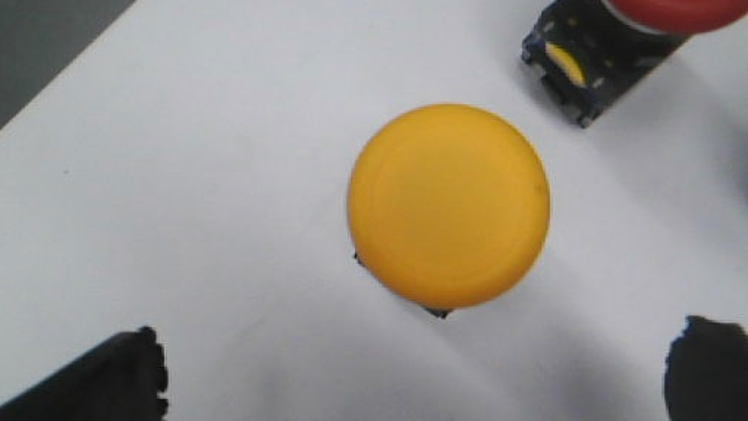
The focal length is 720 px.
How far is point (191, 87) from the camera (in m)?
0.211
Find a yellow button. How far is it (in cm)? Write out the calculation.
Position in the image: (449, 184)
Edge pixels: (448, 104), (448, 308)
Size in the image = 308 − 104 = 204 px
Physical size ≈ 3.8 cm
Distance from the camera = focal length × physical size / size in the image = 720 × 3.8 / 204 = 13.4 cm
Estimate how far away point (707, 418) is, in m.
0.096
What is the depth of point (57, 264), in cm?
20.3
